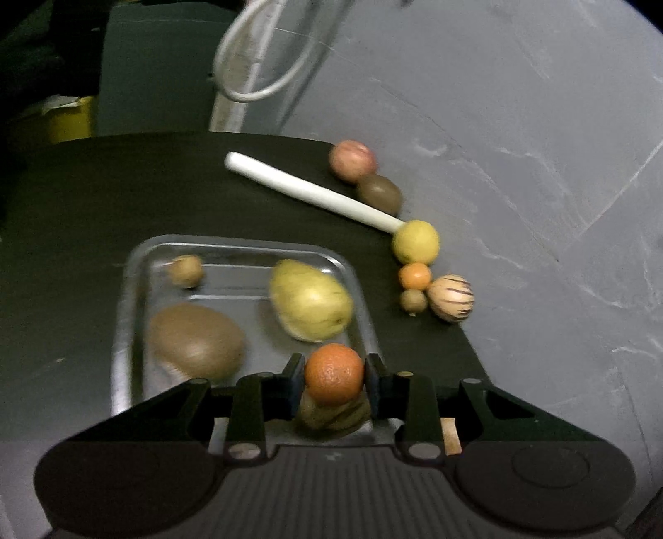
From the look of it, the large kiwi at [195, 342] is eighteen centimetres from the camera.
As for the yellow pear at [308, 300] and the small kiwi at [412, 301], the farther away is the small kiwi.
Between the yellow pear at [308, 300] and the red apple at [352, 159], the distance is twenty-five centimetres.
Subtracting the depth of the small brown fruit at [185, 270] from that of the yellow fruit at [415, 241] gives eleven centimetres.
The image puts the dull striped fruit at [331, 417] at a depth of nineteen centimetres.
How much farther the red apple at [352, 159] is than the metal tray at [136, 265] from the camera: eighteen centimetres.
